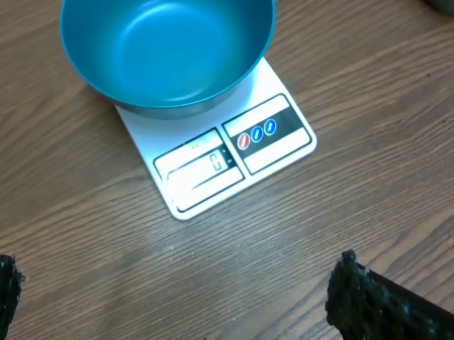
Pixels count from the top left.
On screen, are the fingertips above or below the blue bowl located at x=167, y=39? Below
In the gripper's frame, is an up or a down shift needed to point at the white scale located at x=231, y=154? Down
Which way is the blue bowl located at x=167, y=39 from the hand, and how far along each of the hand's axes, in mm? Left: 11 mm, then up: 36 mm, then forward: 264 mm
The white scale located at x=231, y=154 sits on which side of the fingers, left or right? Right
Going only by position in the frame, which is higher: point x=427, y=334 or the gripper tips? The gripper tips
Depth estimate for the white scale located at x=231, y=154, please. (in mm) 303 mm
